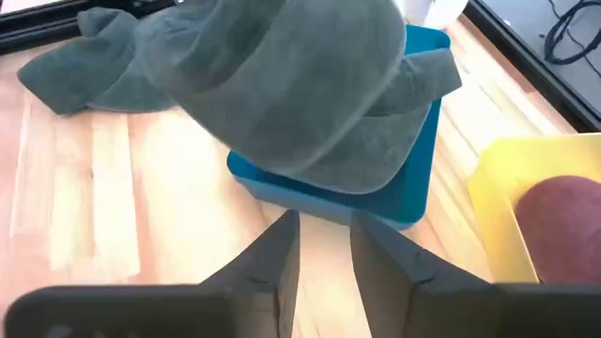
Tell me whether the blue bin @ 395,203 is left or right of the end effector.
right
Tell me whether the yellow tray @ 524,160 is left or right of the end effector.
right
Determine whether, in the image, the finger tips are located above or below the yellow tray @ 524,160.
below
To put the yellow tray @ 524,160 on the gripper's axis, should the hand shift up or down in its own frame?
down
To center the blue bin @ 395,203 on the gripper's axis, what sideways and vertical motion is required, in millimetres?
right by 89 millimeters, then down by 85 millimeters
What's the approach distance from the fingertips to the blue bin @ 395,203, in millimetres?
approx. 186 millimeters
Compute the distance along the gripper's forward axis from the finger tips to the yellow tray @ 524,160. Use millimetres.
approx. 201 millimeters
